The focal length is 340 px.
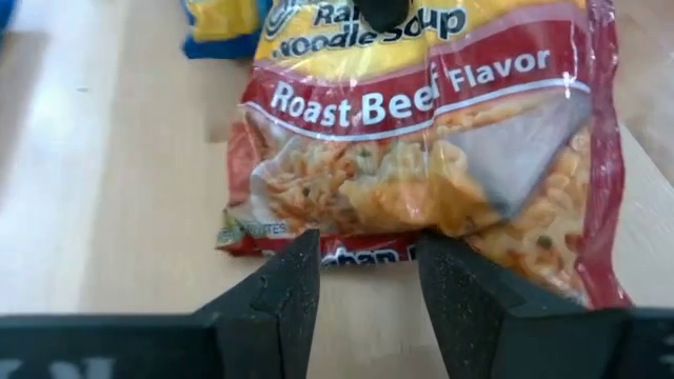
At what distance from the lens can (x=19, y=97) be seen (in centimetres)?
17.4

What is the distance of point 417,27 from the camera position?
100mm

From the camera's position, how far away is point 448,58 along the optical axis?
0.303 feet

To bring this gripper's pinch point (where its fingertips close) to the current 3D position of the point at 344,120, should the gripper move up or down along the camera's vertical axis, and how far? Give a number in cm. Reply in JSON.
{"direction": "up", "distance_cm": 3.9}

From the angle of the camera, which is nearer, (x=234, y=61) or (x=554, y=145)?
(x=554, y=145)

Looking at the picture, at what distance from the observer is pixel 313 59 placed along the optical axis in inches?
4.38

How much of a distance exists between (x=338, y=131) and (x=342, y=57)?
24mm

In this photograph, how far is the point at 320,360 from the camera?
0.11 metres

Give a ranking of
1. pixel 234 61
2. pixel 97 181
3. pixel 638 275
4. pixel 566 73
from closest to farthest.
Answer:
1. pixel 566 73
2. pixel 638 275
3. pixel 97 181
4. pixel 234 61

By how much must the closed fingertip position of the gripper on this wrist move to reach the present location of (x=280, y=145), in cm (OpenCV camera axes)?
(-2.8, -3.2, 0.0)

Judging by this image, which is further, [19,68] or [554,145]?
[19,68]

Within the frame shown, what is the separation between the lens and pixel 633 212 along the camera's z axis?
0.439 feet

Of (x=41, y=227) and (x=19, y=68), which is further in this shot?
(x=19, y=68)

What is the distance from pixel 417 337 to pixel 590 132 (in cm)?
7.9

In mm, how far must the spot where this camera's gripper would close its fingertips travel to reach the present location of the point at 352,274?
21

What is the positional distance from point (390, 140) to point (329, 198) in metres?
0.03

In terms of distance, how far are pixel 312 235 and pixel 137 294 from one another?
0.07 meters

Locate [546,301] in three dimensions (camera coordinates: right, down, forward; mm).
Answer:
(38, 20, 61)

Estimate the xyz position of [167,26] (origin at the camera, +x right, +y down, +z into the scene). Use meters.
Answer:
(-0.097, -0.094, 0.198)

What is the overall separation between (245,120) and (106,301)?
0.273 feet

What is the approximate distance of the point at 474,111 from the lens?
8.8 cm

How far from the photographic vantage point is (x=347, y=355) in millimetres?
113

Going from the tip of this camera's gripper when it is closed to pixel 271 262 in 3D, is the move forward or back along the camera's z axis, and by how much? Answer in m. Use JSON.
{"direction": "back", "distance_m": 0.029}

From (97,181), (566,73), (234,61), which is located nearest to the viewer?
(566,73)

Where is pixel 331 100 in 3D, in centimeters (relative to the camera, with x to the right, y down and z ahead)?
(-0.1, -2.7, 10.6)

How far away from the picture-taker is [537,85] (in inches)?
3.27

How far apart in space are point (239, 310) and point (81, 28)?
0.740 ft
